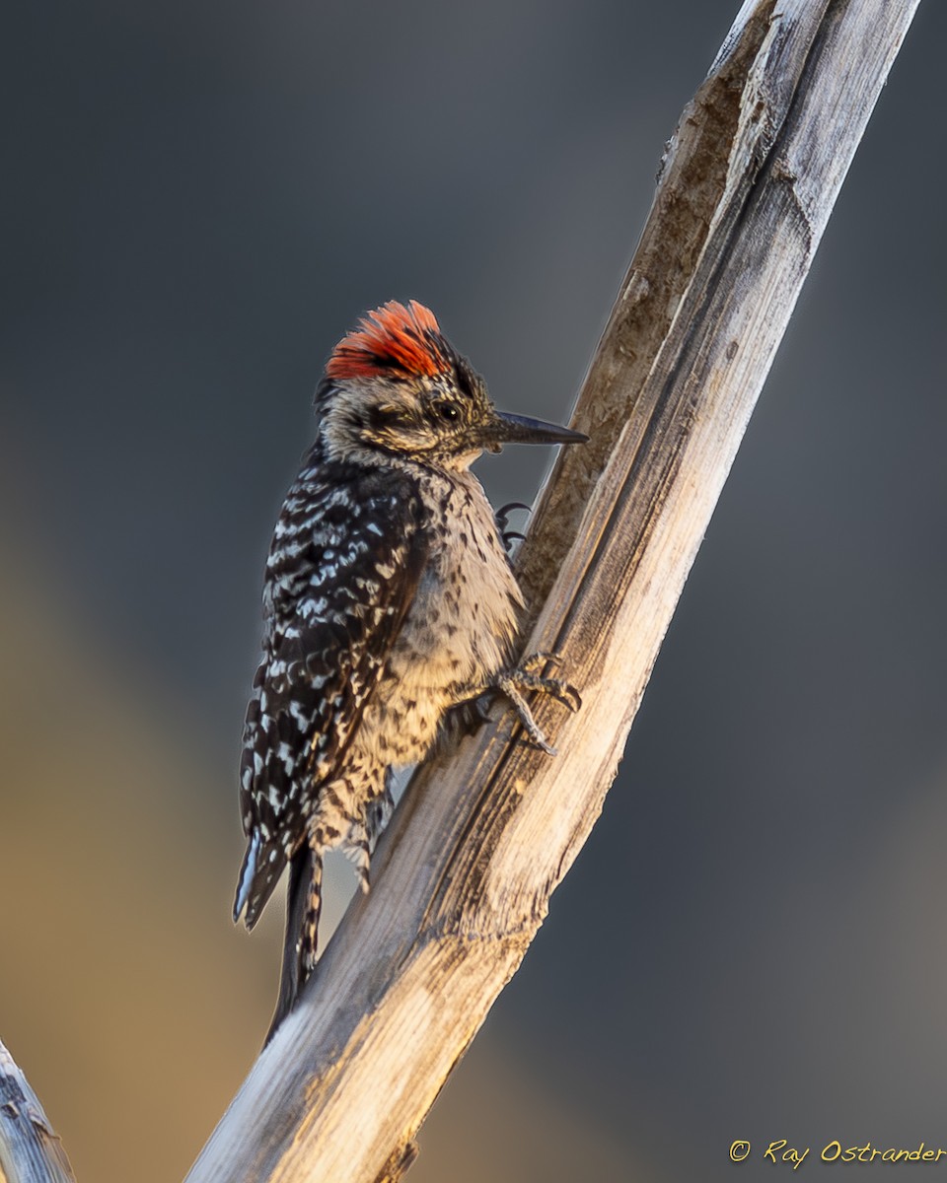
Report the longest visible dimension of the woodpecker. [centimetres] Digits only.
15.7
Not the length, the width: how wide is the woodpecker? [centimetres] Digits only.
7.0
